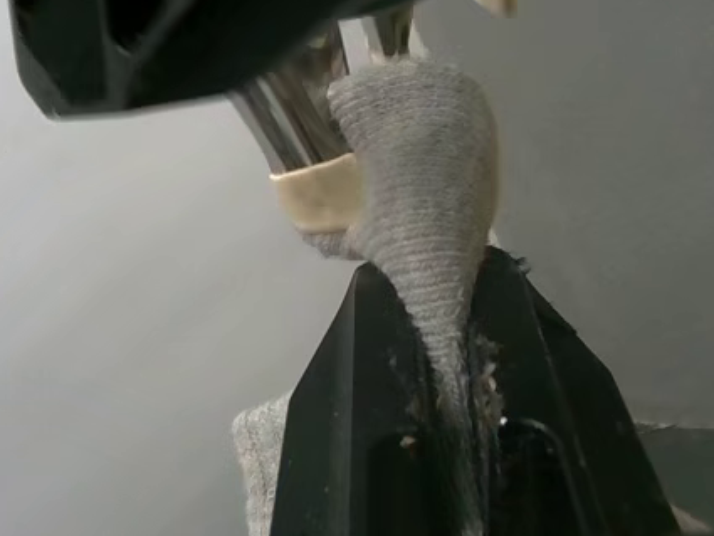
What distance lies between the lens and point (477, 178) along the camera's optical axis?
0.089 metres

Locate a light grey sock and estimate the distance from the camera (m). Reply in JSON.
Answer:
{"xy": [415, 165], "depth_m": 0.087}

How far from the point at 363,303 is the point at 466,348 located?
1.3 cm

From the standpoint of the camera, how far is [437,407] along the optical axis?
0.074 meters

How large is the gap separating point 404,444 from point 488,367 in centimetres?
1.3

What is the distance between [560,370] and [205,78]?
0.160 feet

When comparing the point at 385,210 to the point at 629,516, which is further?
the point at 385,210

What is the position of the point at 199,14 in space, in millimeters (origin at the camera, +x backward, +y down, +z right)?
(-63, -24, -15)

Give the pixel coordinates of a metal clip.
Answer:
[308,118]

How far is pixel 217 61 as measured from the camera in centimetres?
6.8

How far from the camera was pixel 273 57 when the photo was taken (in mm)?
68

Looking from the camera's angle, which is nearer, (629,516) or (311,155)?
(629,516)

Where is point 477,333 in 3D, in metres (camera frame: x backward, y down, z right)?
(-0.073, 0.007, 0.013)

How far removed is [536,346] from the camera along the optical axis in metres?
0.071

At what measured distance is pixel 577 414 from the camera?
2.60 inches

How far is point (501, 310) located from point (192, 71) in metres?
0.043

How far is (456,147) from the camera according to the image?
0.088 m

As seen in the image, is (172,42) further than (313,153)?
No

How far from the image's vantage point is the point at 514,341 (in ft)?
0.235
